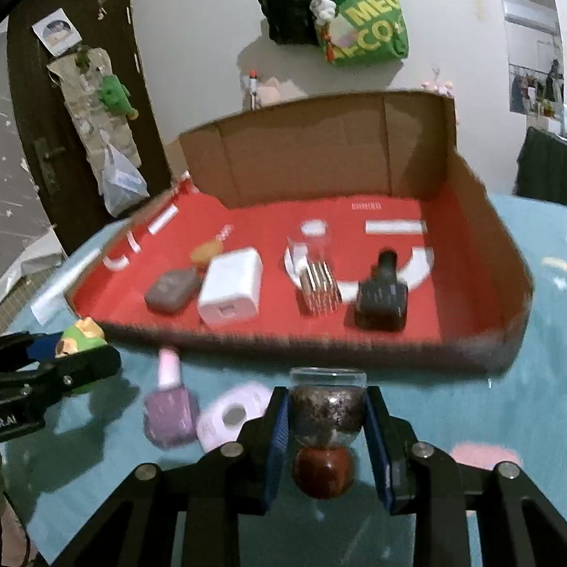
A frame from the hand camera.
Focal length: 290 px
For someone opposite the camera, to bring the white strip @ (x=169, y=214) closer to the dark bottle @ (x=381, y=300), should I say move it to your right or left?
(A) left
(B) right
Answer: A
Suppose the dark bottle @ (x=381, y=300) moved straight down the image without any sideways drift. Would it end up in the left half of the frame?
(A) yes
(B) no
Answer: B
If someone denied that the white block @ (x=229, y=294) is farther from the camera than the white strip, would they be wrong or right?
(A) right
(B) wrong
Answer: A
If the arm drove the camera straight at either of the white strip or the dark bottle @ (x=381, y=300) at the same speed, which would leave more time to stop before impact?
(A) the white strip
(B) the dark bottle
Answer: A
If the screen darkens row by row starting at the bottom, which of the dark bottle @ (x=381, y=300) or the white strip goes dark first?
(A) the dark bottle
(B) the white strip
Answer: A
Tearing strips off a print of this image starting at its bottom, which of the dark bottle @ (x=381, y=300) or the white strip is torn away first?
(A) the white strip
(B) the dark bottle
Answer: B
